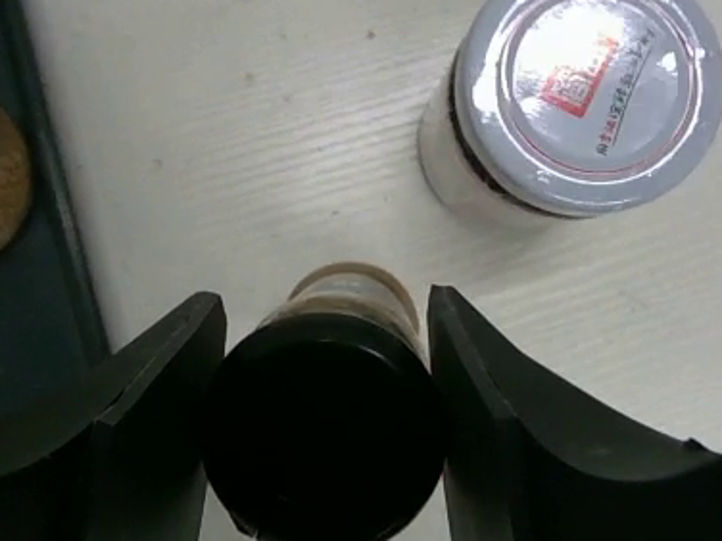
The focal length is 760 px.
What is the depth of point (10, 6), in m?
0.245
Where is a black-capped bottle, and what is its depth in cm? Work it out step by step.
Location: (319, 442)
Edge pixels: (205, 444), (434, 387)
Size in the image = √((434 - 205)² + (444 - 387)²) = 236 px
True size ≈ 3.7 cm
Depth = focal length · true size / size in the image = 760 · 3.7 / 236 = 11.9 cm
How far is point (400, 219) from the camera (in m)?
0.265
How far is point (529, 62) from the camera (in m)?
0.172
